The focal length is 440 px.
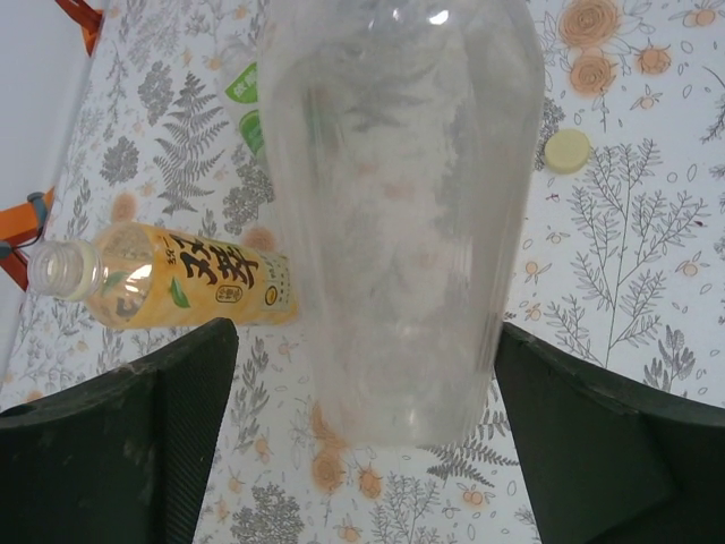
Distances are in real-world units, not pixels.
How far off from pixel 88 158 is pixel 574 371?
1.962 ft

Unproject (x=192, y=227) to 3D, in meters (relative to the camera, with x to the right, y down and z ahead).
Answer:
(-0.172, -0.047, 0.457)

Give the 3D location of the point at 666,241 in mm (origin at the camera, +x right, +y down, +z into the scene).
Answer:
(204, -21, 291)

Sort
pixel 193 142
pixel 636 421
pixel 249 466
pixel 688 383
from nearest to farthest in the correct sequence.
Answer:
pixel 636 421, pixel 688 383, pixel 249 466, pixel 193 142

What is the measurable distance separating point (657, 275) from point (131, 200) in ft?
1.659

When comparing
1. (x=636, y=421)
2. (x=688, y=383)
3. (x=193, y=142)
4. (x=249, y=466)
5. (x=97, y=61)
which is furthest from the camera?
(x=97, y=61)

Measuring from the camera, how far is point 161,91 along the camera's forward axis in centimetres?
49.6

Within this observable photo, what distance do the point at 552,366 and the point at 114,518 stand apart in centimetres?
9.8

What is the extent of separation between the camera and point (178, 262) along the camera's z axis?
9.93 inches

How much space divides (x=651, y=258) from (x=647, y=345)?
5.7cm

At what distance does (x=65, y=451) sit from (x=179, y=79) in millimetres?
508

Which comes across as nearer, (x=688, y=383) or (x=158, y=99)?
(x=688, y=383)

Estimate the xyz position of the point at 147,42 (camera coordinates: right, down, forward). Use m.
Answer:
(-0.246, -0.270, 0.514)

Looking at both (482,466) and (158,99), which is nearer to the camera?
(482,466)

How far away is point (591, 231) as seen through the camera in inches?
12.18

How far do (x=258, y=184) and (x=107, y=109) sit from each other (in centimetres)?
25.7

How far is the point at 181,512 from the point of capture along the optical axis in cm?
10.8

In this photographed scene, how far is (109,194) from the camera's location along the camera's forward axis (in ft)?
1.685

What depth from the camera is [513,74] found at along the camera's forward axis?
323 millimetres

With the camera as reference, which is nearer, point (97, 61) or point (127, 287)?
point (127, 287)

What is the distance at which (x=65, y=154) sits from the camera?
1.854 ft

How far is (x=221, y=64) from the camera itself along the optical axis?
465mm

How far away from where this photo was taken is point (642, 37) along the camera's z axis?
1.012ft
